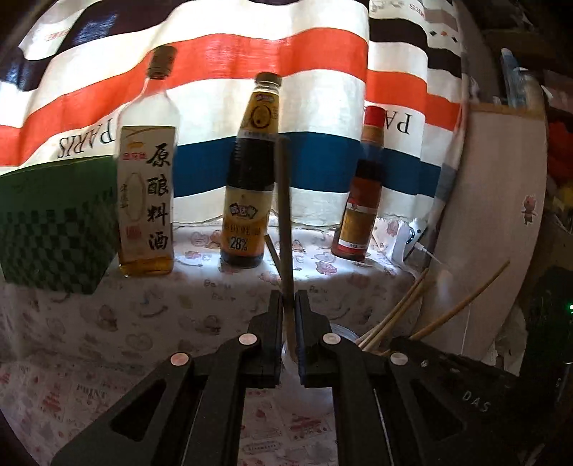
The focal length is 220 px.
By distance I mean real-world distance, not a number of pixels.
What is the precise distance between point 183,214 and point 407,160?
0.34m

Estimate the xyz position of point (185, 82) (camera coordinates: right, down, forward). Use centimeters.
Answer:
(-11.3, -17.8, 18.4)

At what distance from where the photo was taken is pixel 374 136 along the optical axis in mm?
295

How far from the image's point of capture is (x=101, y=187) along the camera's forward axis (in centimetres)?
17.2

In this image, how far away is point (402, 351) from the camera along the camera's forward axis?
0.14 metres

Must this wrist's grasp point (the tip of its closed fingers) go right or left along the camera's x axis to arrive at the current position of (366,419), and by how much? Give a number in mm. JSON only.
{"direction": "right", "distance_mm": 22}

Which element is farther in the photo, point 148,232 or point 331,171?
point 331,171

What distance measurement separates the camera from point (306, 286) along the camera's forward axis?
10.89 inches

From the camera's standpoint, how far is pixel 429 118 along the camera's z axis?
28.8 centimetres

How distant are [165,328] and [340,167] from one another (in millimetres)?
278

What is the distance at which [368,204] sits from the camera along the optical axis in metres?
0.32

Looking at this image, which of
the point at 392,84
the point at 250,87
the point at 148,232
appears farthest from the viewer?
the point at 392,84

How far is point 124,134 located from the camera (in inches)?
5.76

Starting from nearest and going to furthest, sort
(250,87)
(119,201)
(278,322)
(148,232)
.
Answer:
(278,322) → (119,201) → (148,232) → (250,87)

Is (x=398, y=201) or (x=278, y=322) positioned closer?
(x=278, y=322)

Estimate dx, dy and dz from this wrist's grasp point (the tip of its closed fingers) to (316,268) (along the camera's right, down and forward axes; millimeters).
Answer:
(44, 5, 173)

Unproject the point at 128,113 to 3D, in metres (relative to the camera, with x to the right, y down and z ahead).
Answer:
(-0.154, -0.123, 0.148)

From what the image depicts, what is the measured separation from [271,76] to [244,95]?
0.134ft

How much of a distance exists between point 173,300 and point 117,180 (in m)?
0.14

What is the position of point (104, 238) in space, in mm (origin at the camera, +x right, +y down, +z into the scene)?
(-205, -1, 187)

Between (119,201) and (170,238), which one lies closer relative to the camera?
(119,201)

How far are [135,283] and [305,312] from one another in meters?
0.20

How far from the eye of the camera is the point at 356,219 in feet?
1.06

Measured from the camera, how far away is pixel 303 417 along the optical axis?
0.693ft

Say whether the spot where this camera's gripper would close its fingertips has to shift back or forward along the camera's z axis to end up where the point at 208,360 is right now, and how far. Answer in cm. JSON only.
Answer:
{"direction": "back", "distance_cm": 6.0}

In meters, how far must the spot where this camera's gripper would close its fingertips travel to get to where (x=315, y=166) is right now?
0.15

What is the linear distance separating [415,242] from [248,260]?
0.31 meters
